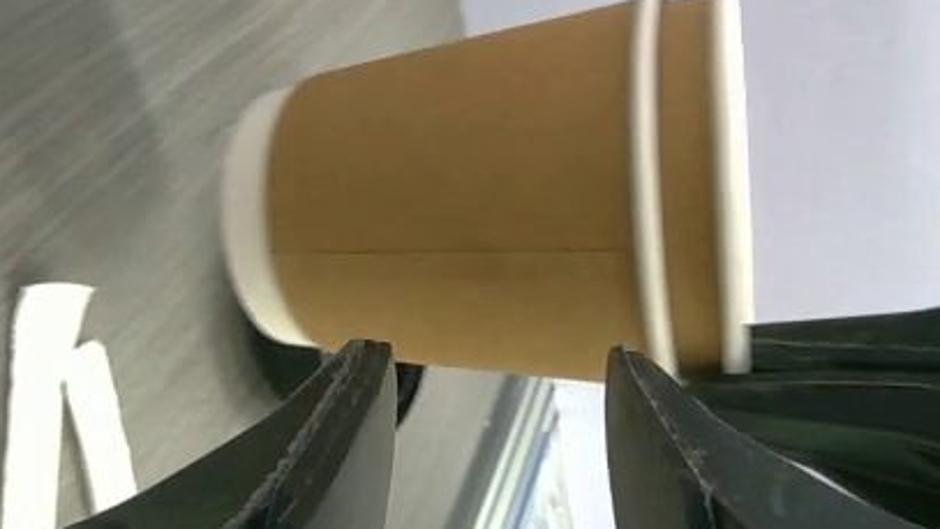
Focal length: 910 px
In this image, is the lidless brown cup near (523, 199) narrower than 5cm?
Answer:
no
How far is the lidless brown cup near (523, 199) from me, looking through this camera (centimetres)? A rough figure will do. Reply in plain English.
Answer:
The depth is 16cm.
